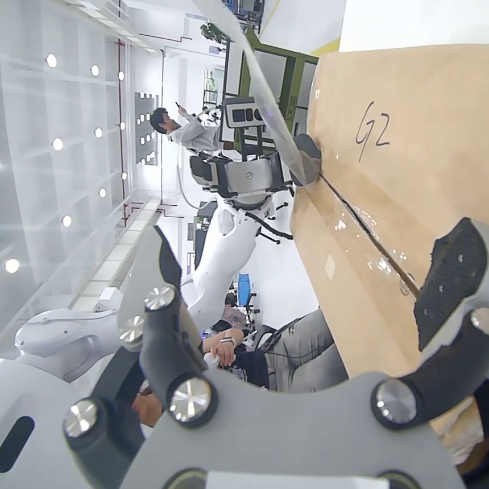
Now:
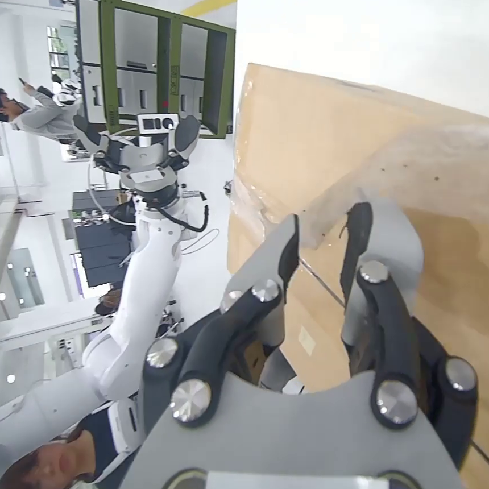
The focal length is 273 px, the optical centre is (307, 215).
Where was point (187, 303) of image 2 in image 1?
[268, 313]
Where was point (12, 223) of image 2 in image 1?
[152, 219]
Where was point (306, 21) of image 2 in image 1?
[388, 40]
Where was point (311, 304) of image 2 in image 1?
[335, 228]
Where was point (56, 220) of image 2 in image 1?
[184, 223]
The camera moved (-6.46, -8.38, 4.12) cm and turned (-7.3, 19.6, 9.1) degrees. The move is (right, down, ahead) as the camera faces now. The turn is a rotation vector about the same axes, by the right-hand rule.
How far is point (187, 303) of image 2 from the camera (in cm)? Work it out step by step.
Same point in image 1: (268, 313)
Lens distortion: small
With the camera's turn undone = (268, 313) rotated by (7.3, -19.6, -9.1) degrees = (183, 296)
Shift in y = 296 - 303 = -7 px, too small to triangulate
Depth by eye ≈ 351.5 cm
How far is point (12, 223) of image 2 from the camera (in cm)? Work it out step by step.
Same point in image 1: (152, 219)
Lens distortion: too large to triangulate
Depth by eye ≈ 458.7 cm
